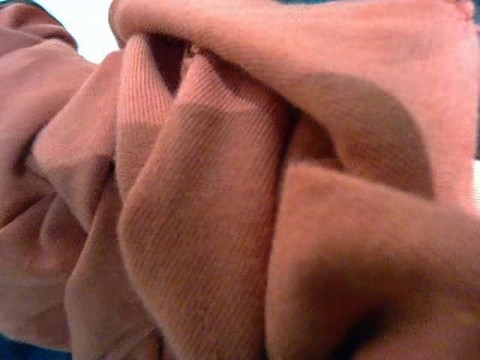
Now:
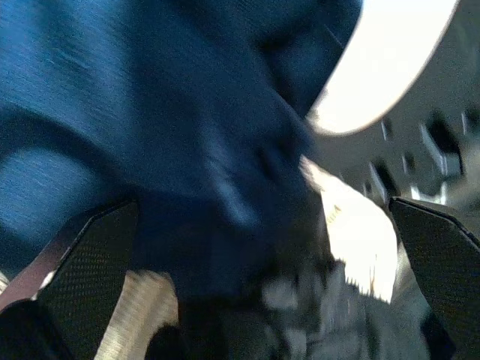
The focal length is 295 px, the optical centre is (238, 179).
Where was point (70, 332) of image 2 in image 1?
on the gripper
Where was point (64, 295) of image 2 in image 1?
on the gripper
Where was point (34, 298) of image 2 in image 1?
out of view
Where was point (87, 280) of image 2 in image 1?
on the gripper
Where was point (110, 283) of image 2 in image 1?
on the gripper
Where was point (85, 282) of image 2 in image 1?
on the gripper
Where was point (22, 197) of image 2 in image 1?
out of view
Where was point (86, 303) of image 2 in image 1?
on the gripper
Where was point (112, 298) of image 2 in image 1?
on the gripper
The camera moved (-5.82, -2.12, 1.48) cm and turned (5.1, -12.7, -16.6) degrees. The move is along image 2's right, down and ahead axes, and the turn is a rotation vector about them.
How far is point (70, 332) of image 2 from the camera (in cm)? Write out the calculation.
Same point in image 1: it moves with the camera, so can't triangulate
Depth ≈ 6.4 cm
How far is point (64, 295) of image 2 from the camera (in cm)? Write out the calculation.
Same point in image 1: it moves with the camera, so can't triangulate
Depth ≈ 6.2 cm
